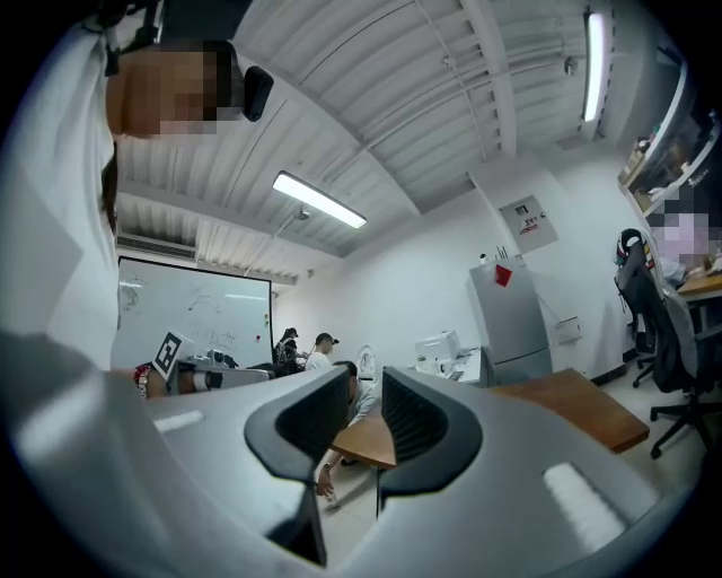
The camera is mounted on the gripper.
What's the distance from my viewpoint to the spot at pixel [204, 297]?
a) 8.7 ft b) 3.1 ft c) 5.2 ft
b
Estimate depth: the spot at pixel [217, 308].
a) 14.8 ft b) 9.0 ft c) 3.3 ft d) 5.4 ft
c
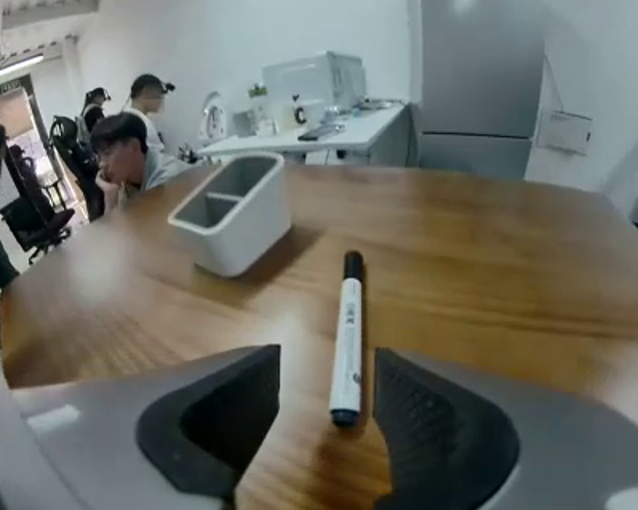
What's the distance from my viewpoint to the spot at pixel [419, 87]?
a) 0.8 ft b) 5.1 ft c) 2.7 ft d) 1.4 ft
c
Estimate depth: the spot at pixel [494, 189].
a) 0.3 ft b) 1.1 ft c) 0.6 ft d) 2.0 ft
b
